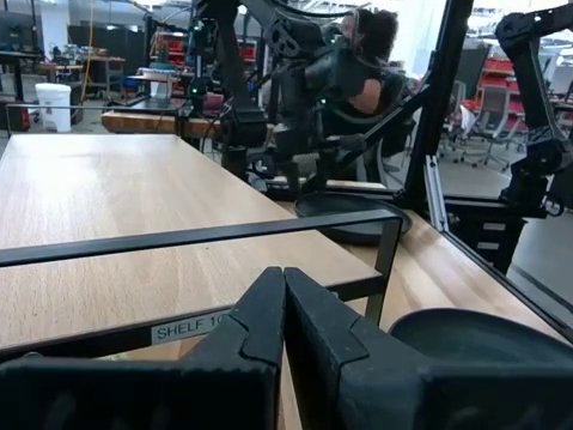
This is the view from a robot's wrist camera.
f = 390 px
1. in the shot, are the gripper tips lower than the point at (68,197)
yes
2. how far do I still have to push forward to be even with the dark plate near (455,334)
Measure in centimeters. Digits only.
22.9
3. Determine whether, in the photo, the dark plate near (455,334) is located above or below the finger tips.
below
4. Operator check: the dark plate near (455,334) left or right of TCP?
right
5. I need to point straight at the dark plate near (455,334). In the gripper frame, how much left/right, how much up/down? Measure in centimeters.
19.4 right, then 18.7 down
